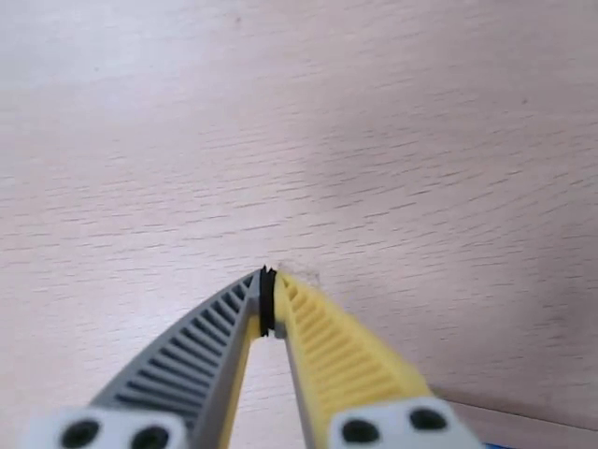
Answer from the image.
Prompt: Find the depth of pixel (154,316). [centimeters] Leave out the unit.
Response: 17

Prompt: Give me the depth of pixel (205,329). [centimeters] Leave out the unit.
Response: 10

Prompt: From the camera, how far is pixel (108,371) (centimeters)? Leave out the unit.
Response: 18

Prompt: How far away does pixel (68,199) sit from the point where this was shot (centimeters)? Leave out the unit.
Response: 17

